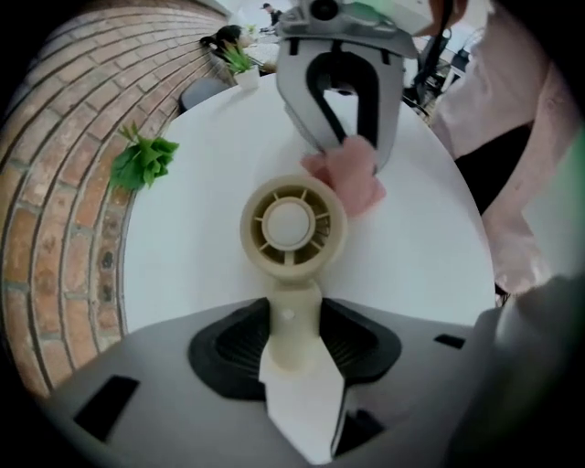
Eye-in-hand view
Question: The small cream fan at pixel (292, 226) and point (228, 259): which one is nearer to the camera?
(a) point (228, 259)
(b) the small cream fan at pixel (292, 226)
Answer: b

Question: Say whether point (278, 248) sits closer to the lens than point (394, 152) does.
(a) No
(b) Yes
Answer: b

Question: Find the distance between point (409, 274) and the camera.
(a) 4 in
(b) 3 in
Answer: a

